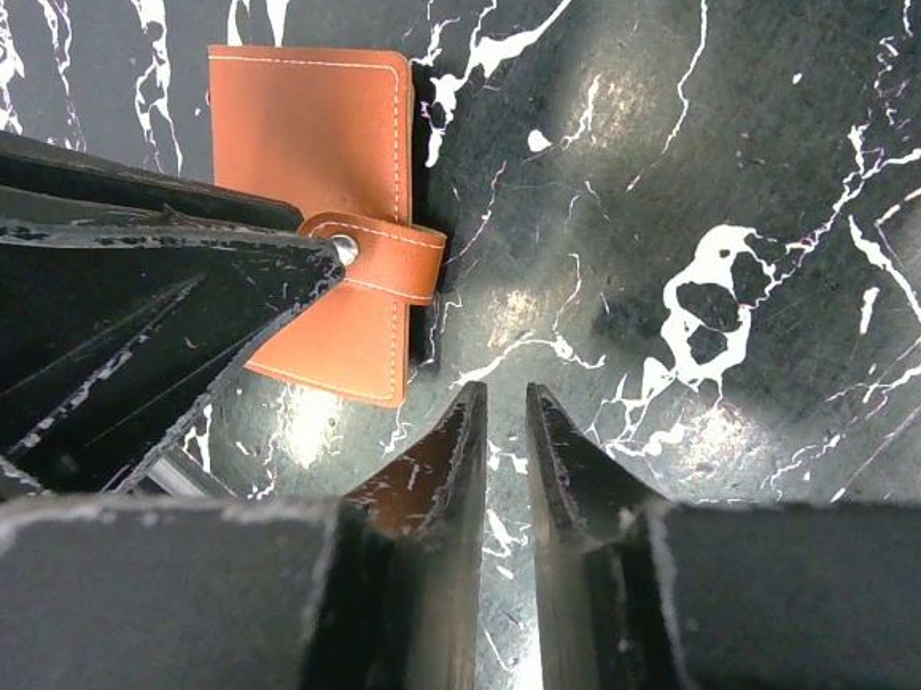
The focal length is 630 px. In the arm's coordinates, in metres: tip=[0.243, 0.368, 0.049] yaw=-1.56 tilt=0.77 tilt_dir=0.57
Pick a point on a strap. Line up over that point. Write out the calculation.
Strap: pixel (398, 263)
Where the gripper would land: (566, 362)
Gap right in the image: about -0.042 m
Gap up in the image: about 0.029 m
Image right, in the arm's axes = (cos(yaw), sin(yaw)) = (cos(-1.56), sin(-1.56)) = (0.011, -1.000)
Image up, in the arm's axes = (-sin(yaw), cos(yaw)) = (1.000, 0.011)
Move = gap right * image right + gap up * image up = -0.042 * (0.011, -1.000) + 0.029 * (1.000, 0.011) = (0.029, 0.042) m
Target = tip + move = (0.243, 0.368) + (0.029, 0.042) = (0.272, 0.410) m
Length of the move = sqrt(0.029^2 + 0.042^2) = 0.051 m
Lined up before moving (within 0.02 m)? 0.051 >= 0.02, so no
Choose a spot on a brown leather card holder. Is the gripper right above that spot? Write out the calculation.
Brown leather card holder: pixel (309, 123)
Where the gripper would land: (566, 362)
Gap right in the image: about -0.071 m
Gap up in the image: about 0.068 m
Image right, in the arm's axes = (cos(yaw), sin(yaw)) = (cos(-1.56), sin(-1.56)) = (0.011, -1.000)
Image up, in the arm's axes = (-sin(yaw), cos(yaw)) = (1.000, 0.011)
Move = gap right * image right + gap up * image up = -0.071 * (0.011, -1.000) + 0.068 * (1.000, 0.011) = (0.067, 0.072) m
Target = tip + move = (0.243, 0.368) + (0.067, 0.072) = (0.310, 0.440) m
Length of the move = sqrt(0.067^2 + 0.072^2) = 0.098 m
Lined up (within 0.02 m)? 0.098 >= 0.02, so no
